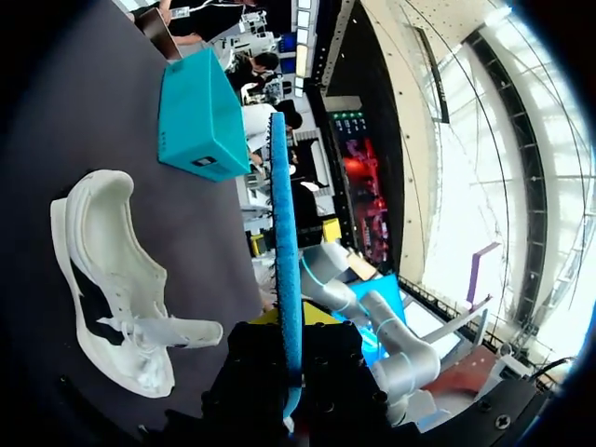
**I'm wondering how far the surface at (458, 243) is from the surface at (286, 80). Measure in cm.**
roughly 823.6 centimetres

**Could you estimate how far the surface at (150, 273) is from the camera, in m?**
The surface at (150, 273) sits about 0.163 metres away.

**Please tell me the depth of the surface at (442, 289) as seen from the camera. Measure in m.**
Roughly 4.265 metres from the viewpoint.

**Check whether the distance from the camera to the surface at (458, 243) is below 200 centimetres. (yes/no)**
No.

